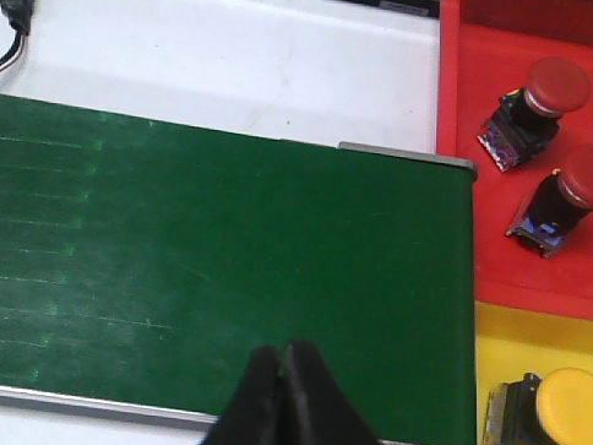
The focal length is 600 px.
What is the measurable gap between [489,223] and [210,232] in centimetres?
19.7

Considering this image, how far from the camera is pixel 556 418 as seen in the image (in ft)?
0.913

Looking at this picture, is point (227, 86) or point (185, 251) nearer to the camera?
point (185, 251)

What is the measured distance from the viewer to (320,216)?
31.6 centimetres

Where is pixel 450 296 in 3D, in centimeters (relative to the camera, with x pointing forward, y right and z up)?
(30.7, 7.8, -3.7)

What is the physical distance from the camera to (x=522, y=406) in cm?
31.5

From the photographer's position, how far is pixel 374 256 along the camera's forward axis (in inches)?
12.23

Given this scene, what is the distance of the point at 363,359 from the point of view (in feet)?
0.946

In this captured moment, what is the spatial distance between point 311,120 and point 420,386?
20.8 cm

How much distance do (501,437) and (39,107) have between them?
30.2cm

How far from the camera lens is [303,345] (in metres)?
0.114

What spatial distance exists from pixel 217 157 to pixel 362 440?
0.837 ft

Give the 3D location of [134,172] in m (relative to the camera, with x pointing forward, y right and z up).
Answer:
(0.312, -0.084, 0.026)

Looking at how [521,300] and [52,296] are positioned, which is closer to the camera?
[52,296]

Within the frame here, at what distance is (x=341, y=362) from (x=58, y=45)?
0.981 ft

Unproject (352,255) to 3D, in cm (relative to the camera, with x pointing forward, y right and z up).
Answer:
(30.9, 2.9, -1.7)

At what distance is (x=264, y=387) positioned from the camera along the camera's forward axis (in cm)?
9.3

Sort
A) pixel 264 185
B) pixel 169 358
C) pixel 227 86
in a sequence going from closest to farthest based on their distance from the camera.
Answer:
pixel 169 358 < pixel 264 185 < pixel 227 86

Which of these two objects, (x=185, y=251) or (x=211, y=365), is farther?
(x=185, y=251)

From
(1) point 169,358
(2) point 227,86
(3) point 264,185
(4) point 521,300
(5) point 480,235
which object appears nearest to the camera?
(1) point 169,358

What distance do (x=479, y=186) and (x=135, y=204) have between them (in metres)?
0.233

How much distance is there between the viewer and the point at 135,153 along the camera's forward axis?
31.6cm

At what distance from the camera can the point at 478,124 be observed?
17.17 inches
